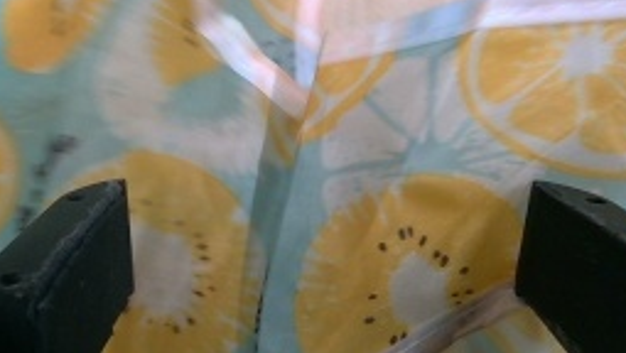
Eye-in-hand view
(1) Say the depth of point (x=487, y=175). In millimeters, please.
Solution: approx. 103 mm
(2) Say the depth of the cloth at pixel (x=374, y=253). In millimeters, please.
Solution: approx. 99 mm
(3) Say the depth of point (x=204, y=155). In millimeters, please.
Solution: approx. 121 mm
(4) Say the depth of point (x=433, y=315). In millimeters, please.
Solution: approx. 99 mm
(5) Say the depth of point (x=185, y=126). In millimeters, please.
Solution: approx. 121 mm
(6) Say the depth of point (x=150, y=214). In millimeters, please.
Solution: approx. 111 mm
